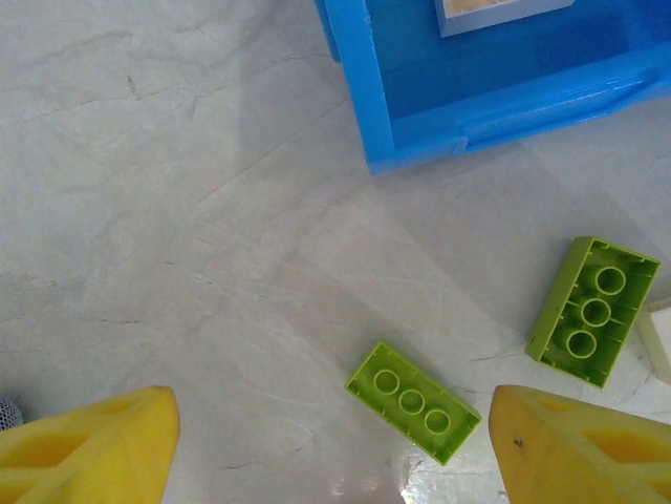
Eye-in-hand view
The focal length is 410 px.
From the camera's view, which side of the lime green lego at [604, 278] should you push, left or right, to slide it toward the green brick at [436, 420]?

Right.

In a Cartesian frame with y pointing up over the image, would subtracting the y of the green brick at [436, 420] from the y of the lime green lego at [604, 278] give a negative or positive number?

Positive.

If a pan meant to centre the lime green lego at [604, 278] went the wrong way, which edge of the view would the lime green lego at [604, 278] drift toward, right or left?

Right.

